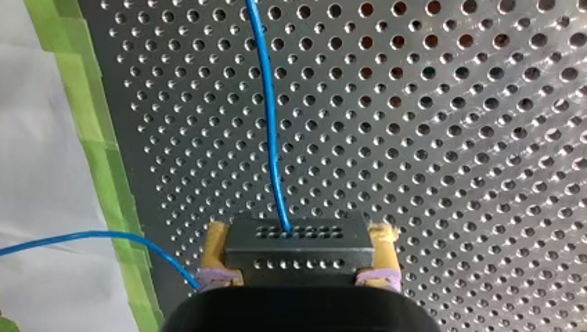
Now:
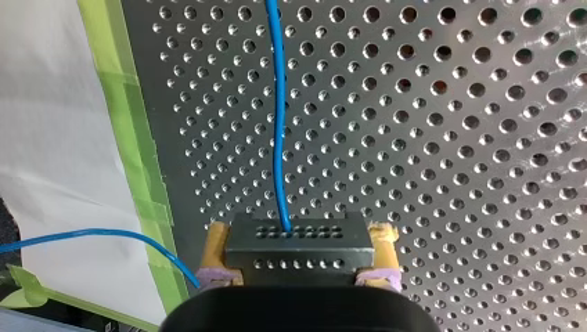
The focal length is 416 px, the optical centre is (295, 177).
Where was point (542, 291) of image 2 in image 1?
[462, 303]
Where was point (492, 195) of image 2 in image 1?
[414, 230]
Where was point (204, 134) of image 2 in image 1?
[177, 190]
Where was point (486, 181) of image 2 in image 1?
[409, 220]
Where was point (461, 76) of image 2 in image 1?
[380, 143]
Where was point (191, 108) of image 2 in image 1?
[166, 169]
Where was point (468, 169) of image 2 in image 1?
[394, 211]
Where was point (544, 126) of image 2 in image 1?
[445, 178]
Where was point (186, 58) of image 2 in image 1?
[160, 130]
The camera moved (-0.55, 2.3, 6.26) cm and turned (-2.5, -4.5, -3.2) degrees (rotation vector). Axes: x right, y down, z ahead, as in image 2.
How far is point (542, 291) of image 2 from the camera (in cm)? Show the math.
Same point in image 1: (462, 303)
Lens distortion: small
Without the rotation = (462, 303) rotated by (2.5, 4.5, 3.2) degrees = (492, 298)
Parallax in x = 492 - 542 = -50 px
Pixels from centre = 492 - 295 = 197 px
Depth = (focal length · move right - pixels from centre · move ahead) / parallax = (416 · (-0.55) - 197 · 6.26) / (-50) = (-228.8 - 1233.22) / (-50) = -1462.02 / (-50) = 29.2 cm
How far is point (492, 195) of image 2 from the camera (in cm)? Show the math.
Same point in image 1: (414, 230)
Lens distortion: small
Without the rotation = (414, 230) rotated by (2.5, 4.5, 3.2) degrees = (447, 220)
Parallax in x = 447 - 492 = -45 px
Pixels from centre = 447 - 295 = 152 px
Depth = (focal length · move right - pixels from centre · move ahead) / parallax = (416 · (-0.55) - 152 · 6.26) / (-45) = (-228.8 - 951.52) / (-45) = -1180.32 / (-45) = 26.2 cm
